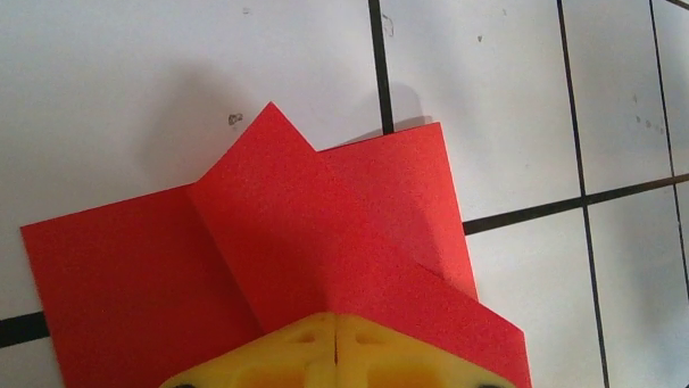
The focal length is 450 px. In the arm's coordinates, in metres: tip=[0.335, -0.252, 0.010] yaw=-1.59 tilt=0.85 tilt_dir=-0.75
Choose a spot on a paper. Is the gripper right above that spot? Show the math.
Paper: pixel (303, 229)
Where the gripper would land: (320, 335)
Gap right in the picture ≈ -0.009 m
Gap up in the picture ≈ 0.023 m
Picture right, in the arm's axes = (cos(yaw), sin(yaw)) = (cos(-1.59), sin(-1.59)) = (-0.019, -1.000)
Picture up, in the arm's axes = (-sin(yaw), cos(yaw)) = (1.000, -0.019)
Move = gap right · picture right + gap up · picture up = -0.009 · (-0.019, -1.000) + 0.023 · (1.000, -0.019) = (0.023, 0.009) m
Target = tip + move = (0.335, -0.252) + (0.023, 0.009) = (0.358, -0.243) m
Length of the move = √(0.023² + 0.009²) = 0.025 m
Lined up (within 0.02 m)? 0.025 ≥ 0.02, so no
